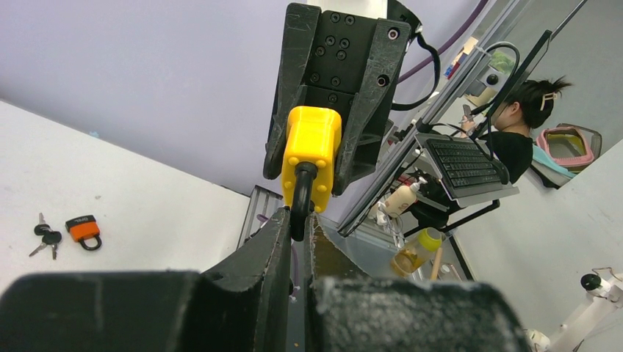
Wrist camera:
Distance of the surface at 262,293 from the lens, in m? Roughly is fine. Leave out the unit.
0.06
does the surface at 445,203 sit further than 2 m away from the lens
No
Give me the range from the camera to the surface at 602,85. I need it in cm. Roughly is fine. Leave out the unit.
215
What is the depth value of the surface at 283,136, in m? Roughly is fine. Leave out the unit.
0.17
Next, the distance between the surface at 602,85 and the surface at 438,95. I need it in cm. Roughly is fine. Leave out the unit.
226
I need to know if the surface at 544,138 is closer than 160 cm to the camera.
No
